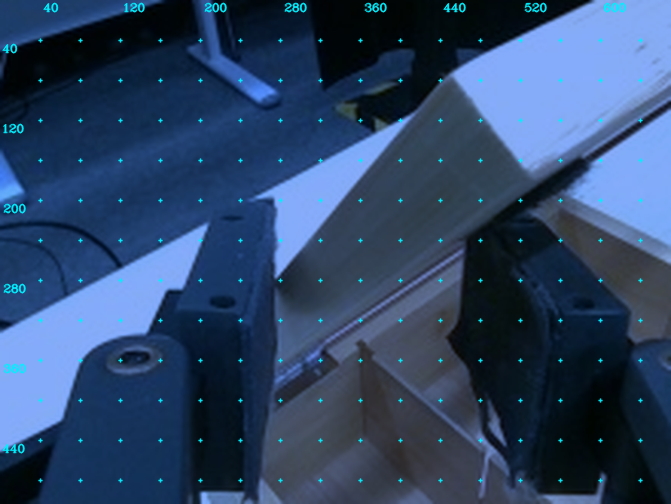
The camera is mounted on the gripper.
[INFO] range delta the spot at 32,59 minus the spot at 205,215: 48 centimeters
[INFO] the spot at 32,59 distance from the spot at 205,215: 94 centimeters
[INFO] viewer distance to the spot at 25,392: 37 centimeters
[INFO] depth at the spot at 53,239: 144 centimeters
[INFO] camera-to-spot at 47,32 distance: 173 centimeters
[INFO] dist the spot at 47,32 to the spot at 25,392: 163 centimeters
